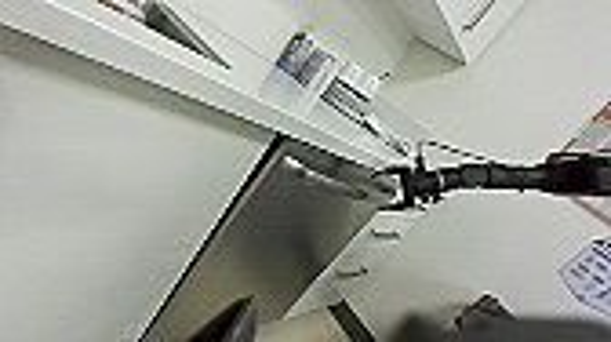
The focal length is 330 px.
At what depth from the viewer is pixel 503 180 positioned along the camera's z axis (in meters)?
0.844

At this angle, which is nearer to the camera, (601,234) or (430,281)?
(601,234)

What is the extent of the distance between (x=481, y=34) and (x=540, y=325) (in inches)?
63.05

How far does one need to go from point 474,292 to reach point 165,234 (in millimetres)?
1300

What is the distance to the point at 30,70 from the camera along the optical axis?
36.1 cm

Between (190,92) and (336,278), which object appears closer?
(190,92)

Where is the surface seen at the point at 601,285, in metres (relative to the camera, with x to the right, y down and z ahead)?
(1.041, 0.403, 1.158)

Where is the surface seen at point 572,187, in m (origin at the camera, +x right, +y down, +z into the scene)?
(0.660, 0.041, 0.814)

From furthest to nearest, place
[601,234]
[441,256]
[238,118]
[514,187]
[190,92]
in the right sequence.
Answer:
1. [441,256]
2. [601,234]
3. [514,187]
4. [238,118]
5. [190,92]

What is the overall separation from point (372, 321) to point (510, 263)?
697mm

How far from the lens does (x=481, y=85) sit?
4.948 ft

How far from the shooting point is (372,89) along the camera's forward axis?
142.0 centimetres

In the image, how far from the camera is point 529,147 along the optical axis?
135.5cm

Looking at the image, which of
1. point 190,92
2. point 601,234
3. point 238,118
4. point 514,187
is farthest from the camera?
point 601,234

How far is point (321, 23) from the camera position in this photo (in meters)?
1.322

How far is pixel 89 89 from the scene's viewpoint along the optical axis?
0.407 metres

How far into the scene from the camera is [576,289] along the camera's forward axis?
1198mm

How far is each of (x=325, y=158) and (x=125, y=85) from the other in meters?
0.439

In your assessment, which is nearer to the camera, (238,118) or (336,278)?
(238,118)

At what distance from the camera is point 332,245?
1152mm

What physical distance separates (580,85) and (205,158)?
1.462 m

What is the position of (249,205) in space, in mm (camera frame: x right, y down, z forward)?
(-123, 76, 725)

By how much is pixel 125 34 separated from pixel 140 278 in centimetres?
51.6
